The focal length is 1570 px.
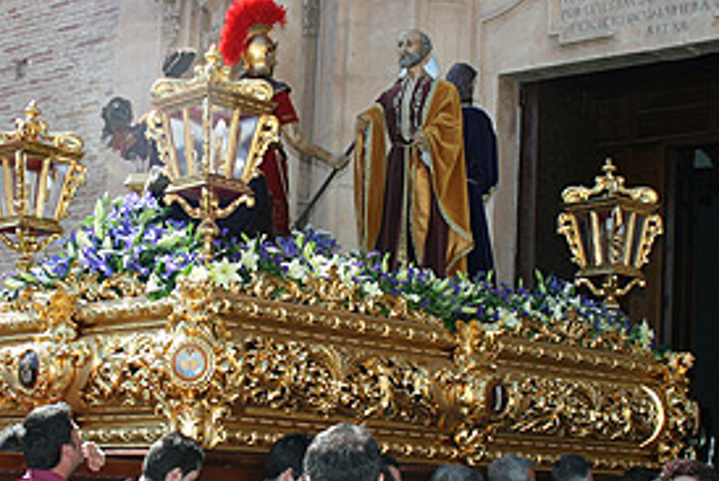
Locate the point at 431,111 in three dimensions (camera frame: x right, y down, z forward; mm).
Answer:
(390, -699, 8593)

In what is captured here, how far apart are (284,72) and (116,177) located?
3.60 m

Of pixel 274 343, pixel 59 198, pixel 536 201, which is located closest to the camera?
pixel 274 343

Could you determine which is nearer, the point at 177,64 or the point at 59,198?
the point at 59,198

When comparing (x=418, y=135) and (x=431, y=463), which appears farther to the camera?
(x=418, y=135)

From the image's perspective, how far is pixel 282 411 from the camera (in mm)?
6423

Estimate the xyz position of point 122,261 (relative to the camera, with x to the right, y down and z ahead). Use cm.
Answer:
(-106, 9, 699)

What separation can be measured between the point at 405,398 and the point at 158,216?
1.44 metres

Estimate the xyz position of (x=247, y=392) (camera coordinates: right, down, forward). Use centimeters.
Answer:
(-45, 61, 629)

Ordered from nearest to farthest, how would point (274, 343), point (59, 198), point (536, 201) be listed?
point (274, 343)
point (59, 198)
point (536, 201)

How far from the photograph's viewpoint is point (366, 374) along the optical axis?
6.84 metres

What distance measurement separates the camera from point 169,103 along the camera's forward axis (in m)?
6.72

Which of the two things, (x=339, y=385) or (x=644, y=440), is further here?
(x=644, y=440)

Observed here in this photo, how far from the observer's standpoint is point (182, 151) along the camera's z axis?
677 cm

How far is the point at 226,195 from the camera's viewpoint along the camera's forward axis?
7.06 metres

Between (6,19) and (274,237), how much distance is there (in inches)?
458

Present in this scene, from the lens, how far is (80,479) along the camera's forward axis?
19.4 feet

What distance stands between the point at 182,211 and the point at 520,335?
5.74 ft

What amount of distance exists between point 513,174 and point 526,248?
26.2 inches

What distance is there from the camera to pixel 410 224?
8618 millimetres

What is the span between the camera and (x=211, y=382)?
6.14 m

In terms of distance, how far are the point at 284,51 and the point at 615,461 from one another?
6.05 metres

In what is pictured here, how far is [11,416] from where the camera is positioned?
23.3ft
